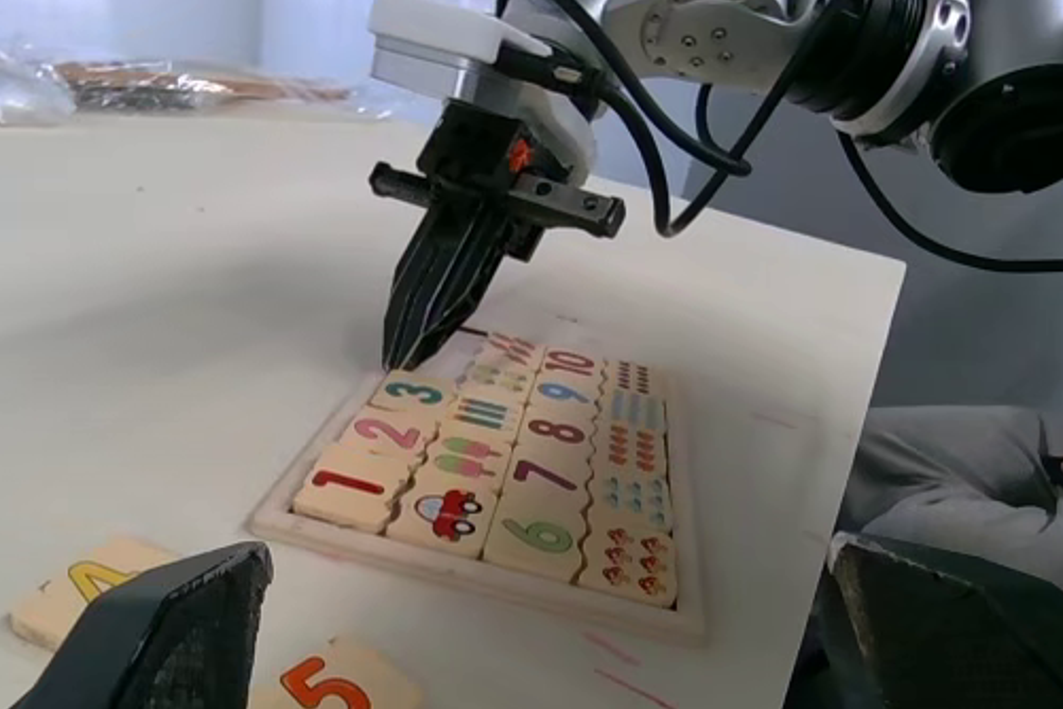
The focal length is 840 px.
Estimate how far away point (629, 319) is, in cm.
45.6
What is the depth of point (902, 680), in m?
0.087
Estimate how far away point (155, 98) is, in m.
0.709
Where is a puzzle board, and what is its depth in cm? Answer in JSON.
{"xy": [514, 474], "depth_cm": 27.5}
